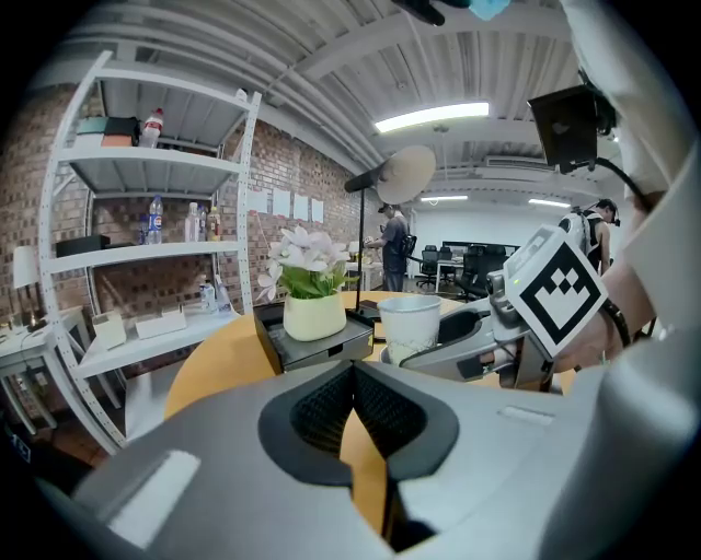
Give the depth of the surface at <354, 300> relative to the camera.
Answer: about 73.9 cm
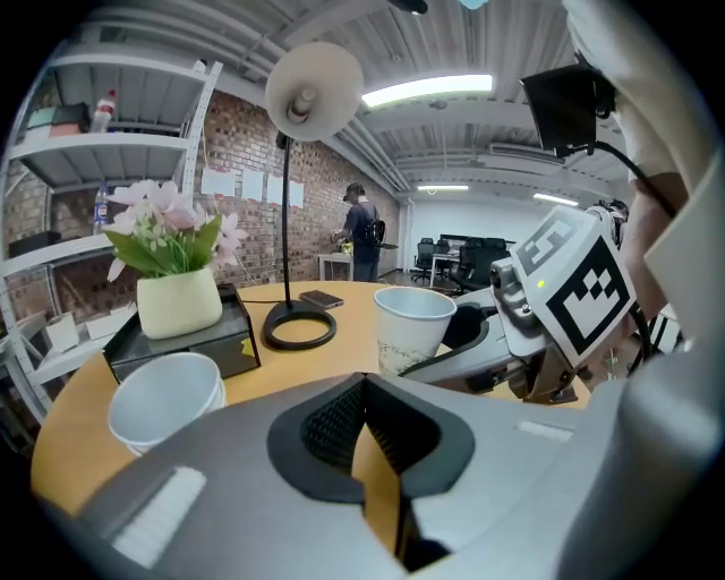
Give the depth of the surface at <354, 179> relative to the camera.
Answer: about 269.7 cm
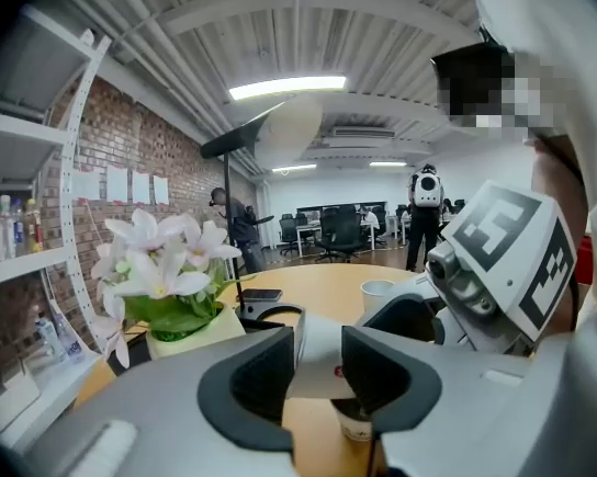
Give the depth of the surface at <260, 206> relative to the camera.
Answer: about 519.7 cm
